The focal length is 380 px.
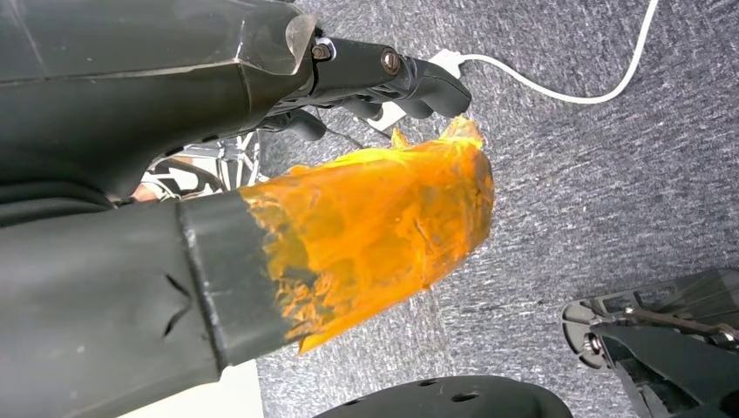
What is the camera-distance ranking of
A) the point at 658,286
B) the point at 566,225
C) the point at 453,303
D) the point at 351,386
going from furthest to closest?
the point at 351,386, the point at 453,303, the point at 566,225, the point at 658,286

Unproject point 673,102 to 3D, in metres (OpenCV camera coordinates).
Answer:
(0.372, -0.128, 0.456)

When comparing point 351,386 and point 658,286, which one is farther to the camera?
point 351,386

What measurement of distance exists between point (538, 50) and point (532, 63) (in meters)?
0.02

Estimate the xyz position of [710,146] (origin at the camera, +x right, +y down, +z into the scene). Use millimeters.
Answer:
(396, -69, 433)

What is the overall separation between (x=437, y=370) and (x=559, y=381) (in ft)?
0.75

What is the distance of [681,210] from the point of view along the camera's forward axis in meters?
0.45

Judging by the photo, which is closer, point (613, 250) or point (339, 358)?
point (613, 250)

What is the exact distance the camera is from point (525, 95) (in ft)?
1.94

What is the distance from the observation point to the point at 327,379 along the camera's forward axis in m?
0.97

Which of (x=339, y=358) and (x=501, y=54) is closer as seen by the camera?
(x=501, y=54)

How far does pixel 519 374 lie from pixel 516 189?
29.9 cm

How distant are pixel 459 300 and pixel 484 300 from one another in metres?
0.05

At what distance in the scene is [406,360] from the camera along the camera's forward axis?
77.7cm

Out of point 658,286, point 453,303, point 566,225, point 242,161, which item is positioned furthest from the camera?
point 242,161

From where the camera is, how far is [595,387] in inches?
20.70

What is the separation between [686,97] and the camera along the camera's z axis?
44.8 cm

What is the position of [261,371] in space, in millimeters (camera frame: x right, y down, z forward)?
(-359, 544, 1231)

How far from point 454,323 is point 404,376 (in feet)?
0.61

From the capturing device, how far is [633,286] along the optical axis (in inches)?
19.31

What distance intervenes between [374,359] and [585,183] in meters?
0.57

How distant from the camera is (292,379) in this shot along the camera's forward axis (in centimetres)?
109.4

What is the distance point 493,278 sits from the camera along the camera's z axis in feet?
2.09
